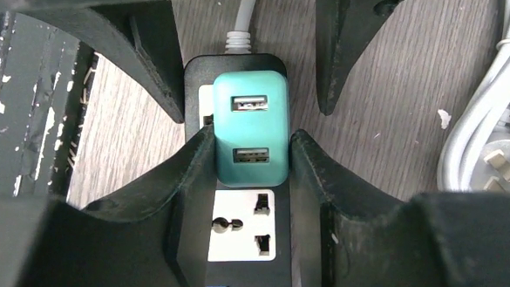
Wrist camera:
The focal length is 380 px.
The nearer to the camera, of the teal plug and the socket at pixel x=241, y=225, is the teal plug.
The length of the teal plug is about 3.9 centimeters.
The physical width of the teal plug comes out to 2.5 centimeters.
A string stretched from the socket at pixel x=241, y=225 to the teal plug at pixel x=249, y=92 would measure 7.9 centimeters.
